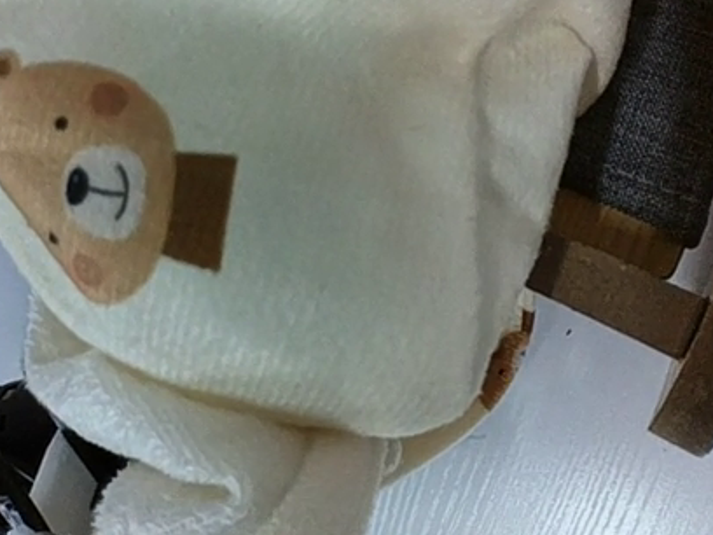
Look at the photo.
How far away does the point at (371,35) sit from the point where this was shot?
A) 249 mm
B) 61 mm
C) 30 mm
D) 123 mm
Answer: B)
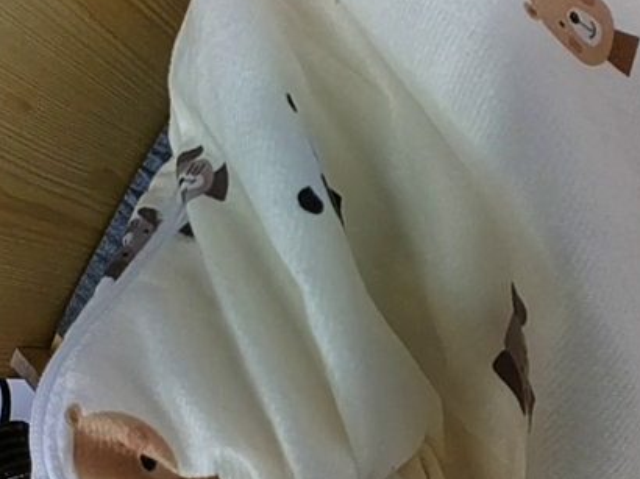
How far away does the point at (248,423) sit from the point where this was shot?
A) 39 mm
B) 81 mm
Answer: B)
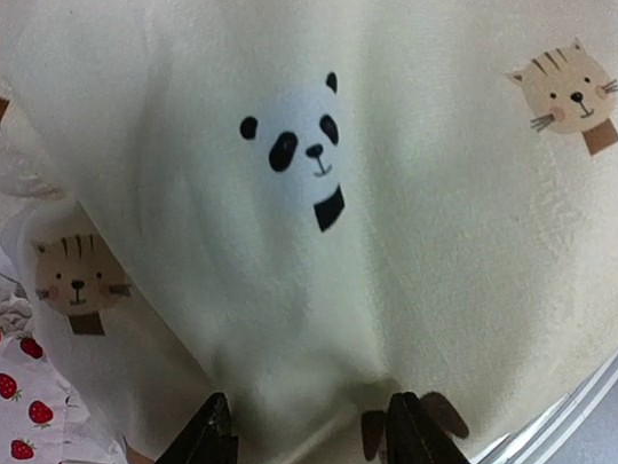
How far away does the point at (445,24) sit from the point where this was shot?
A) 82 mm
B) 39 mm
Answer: A)
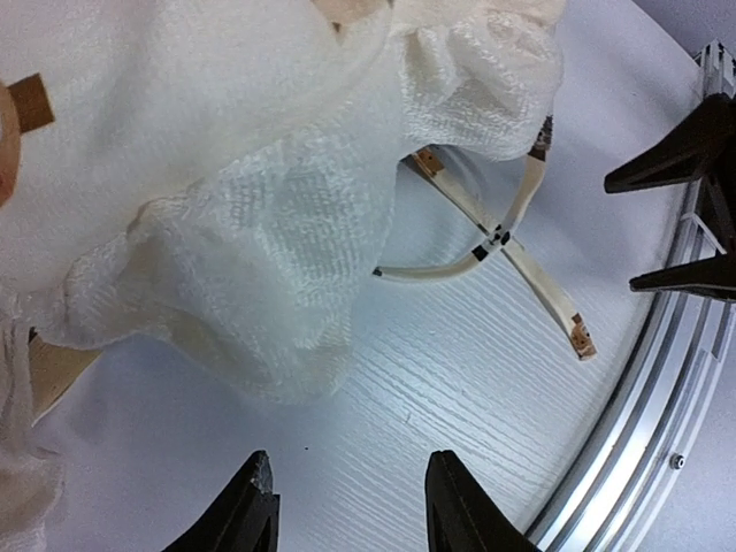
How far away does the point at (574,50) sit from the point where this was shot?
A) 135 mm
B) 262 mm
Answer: B)
